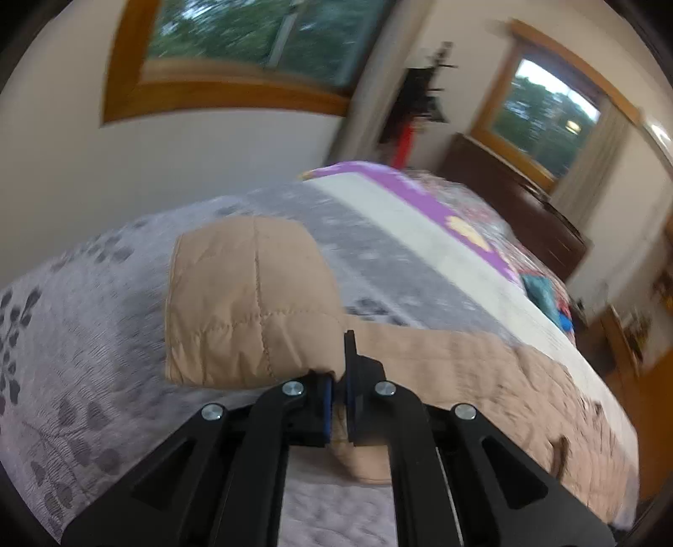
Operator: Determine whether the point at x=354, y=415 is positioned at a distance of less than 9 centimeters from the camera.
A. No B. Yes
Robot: B
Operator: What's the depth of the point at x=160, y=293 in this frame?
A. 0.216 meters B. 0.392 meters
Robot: A
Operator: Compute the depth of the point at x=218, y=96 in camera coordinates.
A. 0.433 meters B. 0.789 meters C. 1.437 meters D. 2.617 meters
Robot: B
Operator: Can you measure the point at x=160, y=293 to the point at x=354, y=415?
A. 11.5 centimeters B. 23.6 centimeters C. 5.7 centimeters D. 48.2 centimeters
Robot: B
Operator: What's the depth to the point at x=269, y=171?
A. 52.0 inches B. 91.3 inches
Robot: A
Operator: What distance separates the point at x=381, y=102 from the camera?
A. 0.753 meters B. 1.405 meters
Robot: B
